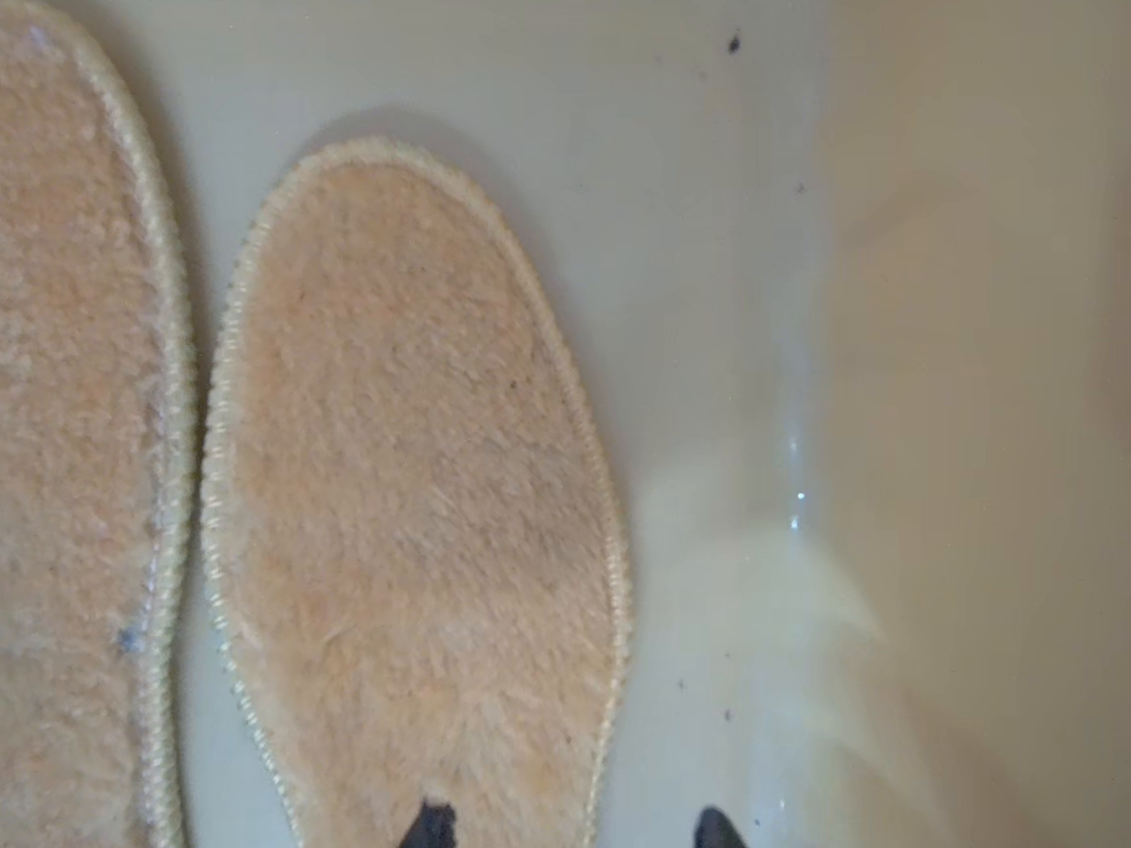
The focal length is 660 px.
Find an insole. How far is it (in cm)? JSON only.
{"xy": [415, 530], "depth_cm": 13.0}
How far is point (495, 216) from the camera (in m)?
0.12
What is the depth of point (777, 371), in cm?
12.4
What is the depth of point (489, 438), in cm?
12.8
